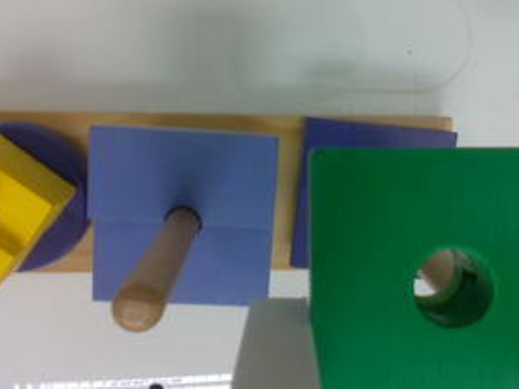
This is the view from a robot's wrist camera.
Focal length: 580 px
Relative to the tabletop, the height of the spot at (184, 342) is 0.000 m.
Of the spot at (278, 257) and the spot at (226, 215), the spot at (278, 257) is lower.
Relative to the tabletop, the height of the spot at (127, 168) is 0.088 m.
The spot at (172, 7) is 0.000 m above the tabletop.
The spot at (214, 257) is 0.078 m above the tabletop.
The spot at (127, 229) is 0.082 m above the tabletop.
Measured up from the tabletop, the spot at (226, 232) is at 0.080 m.
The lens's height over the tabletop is 0.325 m.
